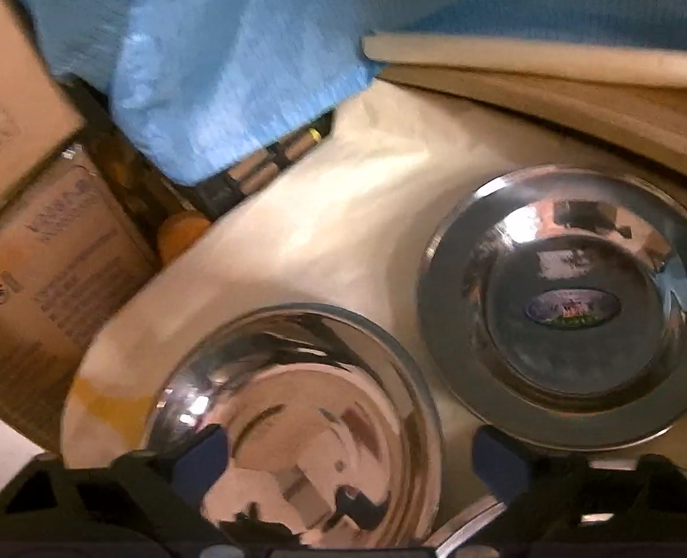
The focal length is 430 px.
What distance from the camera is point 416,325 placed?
0.232m

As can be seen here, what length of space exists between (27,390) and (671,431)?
443 mm

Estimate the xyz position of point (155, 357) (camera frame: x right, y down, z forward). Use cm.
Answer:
(-12.5, 5.0, 26.7)

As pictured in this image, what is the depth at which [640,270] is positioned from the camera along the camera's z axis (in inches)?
7.65

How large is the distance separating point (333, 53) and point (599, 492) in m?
0.299

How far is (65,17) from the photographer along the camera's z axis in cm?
14.8

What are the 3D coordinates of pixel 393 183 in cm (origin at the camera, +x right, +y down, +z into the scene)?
(3.5, -6.9, 30.8)

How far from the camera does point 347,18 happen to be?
26.3 centimetres

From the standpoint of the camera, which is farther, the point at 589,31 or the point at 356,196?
the point at 356,196

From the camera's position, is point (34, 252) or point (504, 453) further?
point (34, 252)

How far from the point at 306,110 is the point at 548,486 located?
29.1cm

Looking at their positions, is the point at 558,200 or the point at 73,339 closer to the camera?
the point at 558,200

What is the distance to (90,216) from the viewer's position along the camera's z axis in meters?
0.279

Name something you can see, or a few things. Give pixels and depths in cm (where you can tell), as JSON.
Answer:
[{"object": "wide-rimmed steel plate", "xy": [574, 305], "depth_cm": 20.3}, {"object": "white stick", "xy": [550, 59], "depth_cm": 19.9}, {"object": "shiny steel bowl", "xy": [298, 422]}]

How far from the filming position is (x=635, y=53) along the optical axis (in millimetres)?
167

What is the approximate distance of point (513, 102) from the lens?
0.735 feet

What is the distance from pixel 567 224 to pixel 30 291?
0.368 meters

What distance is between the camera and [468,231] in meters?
0.236
